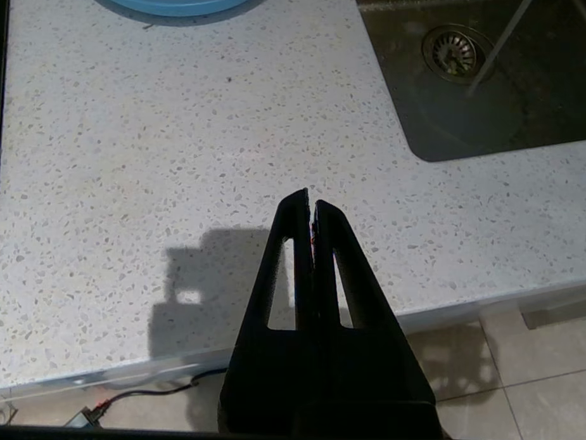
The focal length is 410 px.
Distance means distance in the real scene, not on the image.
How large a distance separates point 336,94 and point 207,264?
159mm

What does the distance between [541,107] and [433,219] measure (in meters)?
0.460

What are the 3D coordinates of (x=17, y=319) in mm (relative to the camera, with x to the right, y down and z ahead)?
(-156, 57, 220)

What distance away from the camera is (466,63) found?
632 millimetres

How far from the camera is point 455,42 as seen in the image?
2.114ft

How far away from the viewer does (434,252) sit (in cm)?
27.0

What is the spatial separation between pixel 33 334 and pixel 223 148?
161mm

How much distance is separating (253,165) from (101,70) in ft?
0.438

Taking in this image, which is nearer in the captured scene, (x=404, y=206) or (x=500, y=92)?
(x=404, y=206)

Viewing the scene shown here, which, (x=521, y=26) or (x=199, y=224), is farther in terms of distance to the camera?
(x=521, y=26)

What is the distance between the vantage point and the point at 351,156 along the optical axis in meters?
0.290

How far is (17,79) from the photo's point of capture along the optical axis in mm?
276

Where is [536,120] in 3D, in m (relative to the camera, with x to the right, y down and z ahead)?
(0.346, -0.142, 0.608)

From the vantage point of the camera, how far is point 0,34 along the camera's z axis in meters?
0.286

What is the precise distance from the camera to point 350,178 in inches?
11.13

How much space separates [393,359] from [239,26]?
1.013 ft

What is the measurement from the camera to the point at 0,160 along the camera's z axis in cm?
25.4

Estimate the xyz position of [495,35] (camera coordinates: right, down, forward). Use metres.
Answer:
(0.313, -0.287, 0.660)

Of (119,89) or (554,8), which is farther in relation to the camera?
(554,8)

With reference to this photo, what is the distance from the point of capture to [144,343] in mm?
225

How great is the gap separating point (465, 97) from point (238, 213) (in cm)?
48.0
